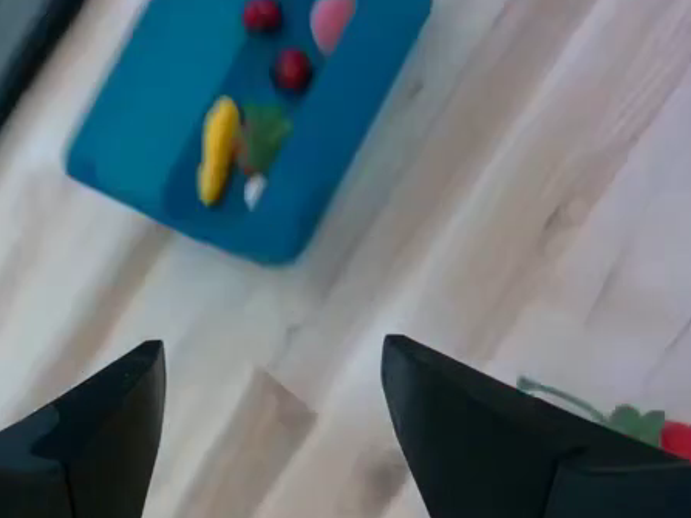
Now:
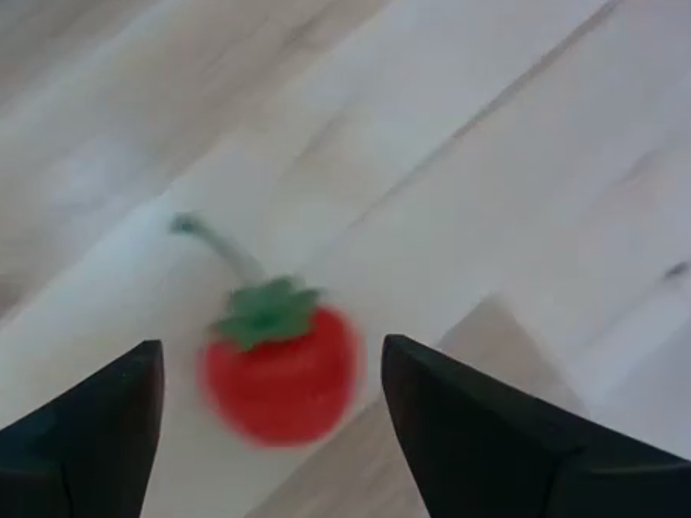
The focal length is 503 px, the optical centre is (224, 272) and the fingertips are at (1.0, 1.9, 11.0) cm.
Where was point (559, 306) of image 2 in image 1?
out of view
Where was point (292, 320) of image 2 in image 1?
[652, 436]
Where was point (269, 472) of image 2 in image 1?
out of view
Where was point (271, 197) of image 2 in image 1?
[581, 346]
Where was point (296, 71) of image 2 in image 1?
[563, 248]
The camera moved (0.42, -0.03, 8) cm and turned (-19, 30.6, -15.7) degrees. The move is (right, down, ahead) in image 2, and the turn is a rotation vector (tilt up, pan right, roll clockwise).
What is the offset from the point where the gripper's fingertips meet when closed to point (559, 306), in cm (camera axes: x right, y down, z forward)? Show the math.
Same point in image 1: out of view, so can't triangulate
Depth: about 15.1 cm
Right of the camera = (x - centre x) * depth / focal length = (559 - 224) * 15.1 / 503 = 10.1 cm
Down from the camera = (y - centre y) * depth / focal length = (306 - 272) * 15.1 / 503 = 1.0 cm
From the fingertips = (right, down, depth) - fingertips = (10.1, 1.0, 15.1) - (1.0, 1.9, 11.0) = (9.1, -0.9, 4.1) cm
Between the fingers? no
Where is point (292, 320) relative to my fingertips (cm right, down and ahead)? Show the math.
Same point in image 1: (652, 436)
Lens distortion: small, but there's too little parallax to triangulate reliably
Depth: about 11.7 cm
Right of the camera = (x - centre x) * depth / focal length = (292 - 224) * 11.7 / 503 = 1.6 cm
Down from the camera = (y - centre y) * depth / focal length = (320 - 272) * 11.7 / 503 = 1.1 cm
From the fingertips = (right, down, depth) - fingertips = (1.6, 1.1, 11.7) - (1.0, 1.9, 11.0) = (0.6, -0.8, 0.7) cm
Between the fingers? maybe
